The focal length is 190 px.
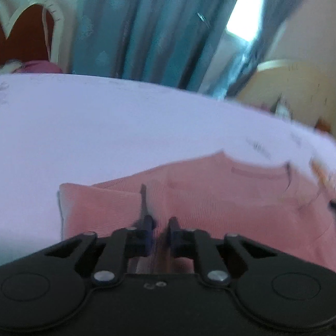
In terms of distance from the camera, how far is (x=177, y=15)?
0.858m

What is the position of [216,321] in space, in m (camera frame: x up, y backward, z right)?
(-0.043, -0.040, 0.014)

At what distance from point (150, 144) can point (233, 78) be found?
3.954 feet

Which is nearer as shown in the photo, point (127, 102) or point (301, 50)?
point (127, 102)

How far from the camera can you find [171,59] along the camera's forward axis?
1.073 meters

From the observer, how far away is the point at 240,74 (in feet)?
3.787

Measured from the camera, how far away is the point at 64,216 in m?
0.135

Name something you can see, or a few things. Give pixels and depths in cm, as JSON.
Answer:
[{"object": "white flowered bedsheet", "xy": [114, 124], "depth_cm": 24.4}]

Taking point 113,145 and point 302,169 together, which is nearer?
point 113,145

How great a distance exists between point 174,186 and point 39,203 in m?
0.131

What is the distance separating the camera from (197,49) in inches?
40.39

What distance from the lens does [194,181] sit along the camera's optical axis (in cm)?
20.9

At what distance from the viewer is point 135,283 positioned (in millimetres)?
57

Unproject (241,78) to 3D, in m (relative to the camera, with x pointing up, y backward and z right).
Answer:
(0.629, -1.184, 0.517)

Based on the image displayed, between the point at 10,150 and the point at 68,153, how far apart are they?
7.2 centimetres

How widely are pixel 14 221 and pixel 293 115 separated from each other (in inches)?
81.22

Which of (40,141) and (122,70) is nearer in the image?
(40,141)

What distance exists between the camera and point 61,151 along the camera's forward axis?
0.185m
